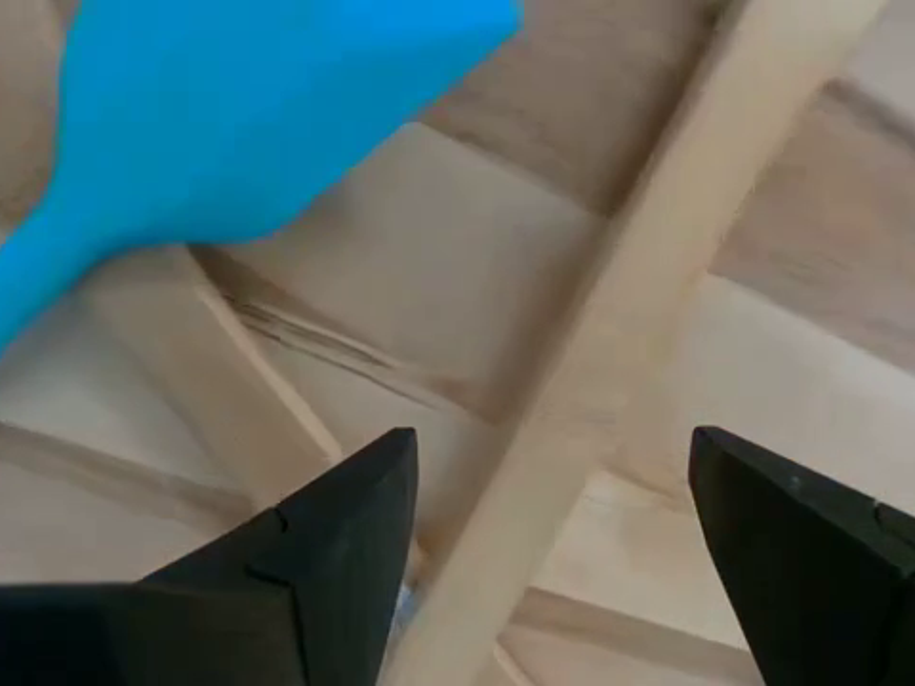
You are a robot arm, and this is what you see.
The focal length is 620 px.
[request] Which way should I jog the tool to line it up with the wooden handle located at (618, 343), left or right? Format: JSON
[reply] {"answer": "right"}
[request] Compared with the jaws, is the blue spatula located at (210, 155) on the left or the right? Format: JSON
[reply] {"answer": "left"}
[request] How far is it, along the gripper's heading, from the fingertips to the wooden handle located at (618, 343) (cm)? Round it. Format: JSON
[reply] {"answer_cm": 3}
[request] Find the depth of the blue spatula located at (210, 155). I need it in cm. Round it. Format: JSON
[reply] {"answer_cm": 9}
